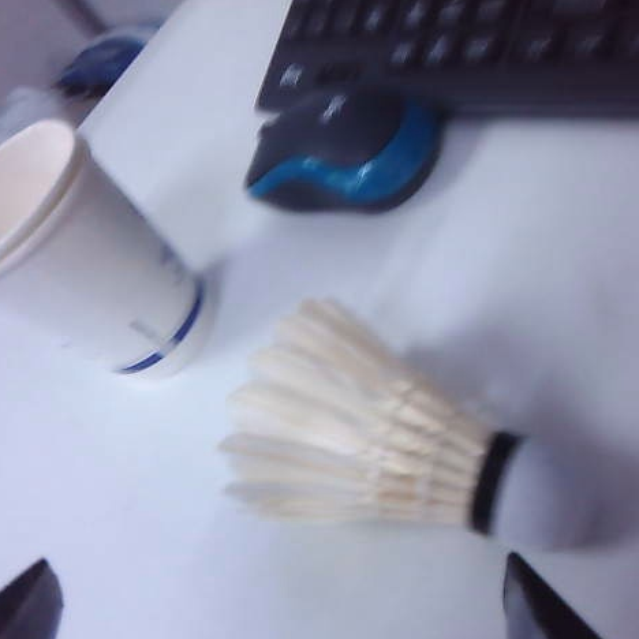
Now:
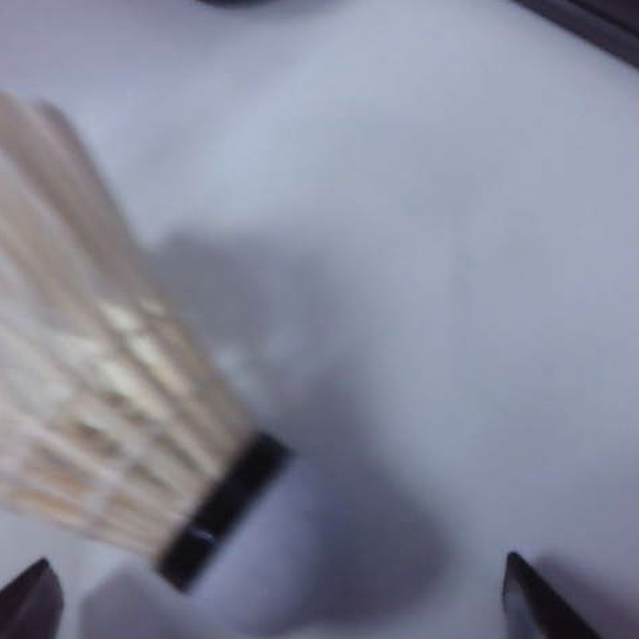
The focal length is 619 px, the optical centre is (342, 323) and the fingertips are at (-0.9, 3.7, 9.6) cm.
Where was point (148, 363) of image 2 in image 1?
[424, 404]
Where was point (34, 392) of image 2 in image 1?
[372, 433]
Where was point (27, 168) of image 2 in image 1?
[336, 330]
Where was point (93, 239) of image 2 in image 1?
[376, 352]
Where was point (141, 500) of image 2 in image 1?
[447, 479]
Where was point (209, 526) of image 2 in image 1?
[488, 485]
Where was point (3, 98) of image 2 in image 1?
[312, 302]
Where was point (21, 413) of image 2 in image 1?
[369, 444]
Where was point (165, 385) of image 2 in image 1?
[437, 414]
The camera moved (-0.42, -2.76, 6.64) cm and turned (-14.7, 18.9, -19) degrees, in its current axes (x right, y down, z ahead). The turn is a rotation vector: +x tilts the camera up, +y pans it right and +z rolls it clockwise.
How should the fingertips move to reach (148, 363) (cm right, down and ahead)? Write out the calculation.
In image 1: (424, 404)
Lens distortion: small
Without the rotation = (424, 404) rotated by (14.7, -18.9, 19) degrees = (216, 234)
Parallax in y = 234 - 363 = -129 px
Pixels from centre = 234 - 323 = -89 px
Depth = (focal length × move down - pixels from centre × move ahead) / parallax = (619 × (-2.76) - (-89) × 6.64) / (-129) = (-1708.44 - (-590.96)) / (-129) = -1117.48 / (-129) = 8.7 cm
Right of the camera = (x - centre x) × depth / focal length = (148 - 342) × 8.7 / 619 = -2.7 cm
Down from the camera = (y - centre y) × depth / focal length = (363 - 323) × 8.7 / 619 = 0.6 cm
From the fingertips = (right, down, depth) - fingertips = (-2.7, 0.6, 8.7) - (-0.9, 3.7, 9.6) = (-1.8, -3.1, -0.9) cm
Would closing now pinch that exact spot? no
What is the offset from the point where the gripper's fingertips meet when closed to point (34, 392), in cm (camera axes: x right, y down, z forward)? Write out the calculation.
In image 1: (372, 433)
Lens distortion: small
Without the rotation = (372, 433) rotated by (14.7, -18.9, 19) degrees = (154, 245)
Parallax in y = 245 - 392 = -147 px
Pixels from centre = 245 - 323 = -78 px
Depth = (focal length × move down - pixels from centre × move ahead) / parallax = (619 × (-2.76) - (-78) × 6.64) / (-147) = (-1708.44 - (-517.92)) / (-147) = -1190.52 / (-147) = 8.1 cm
Right of the camera = (x - centre x) × depth / focal length = (34 - 342) × 8.1 / 619 = -4.0 cm
Down from the camera = (y - centre y) × depth / focal length = (392 - 323) × 8.1 / 619 = 0.9 cm
From the fingertips = (right, down, depth) - fingertips = (-4.0, 0.9, 8.1) - (-0.9, 3.7, 9.6) = (-3.1, -2.8, -1.5) cm
Would closing now pinch that exact spot? no
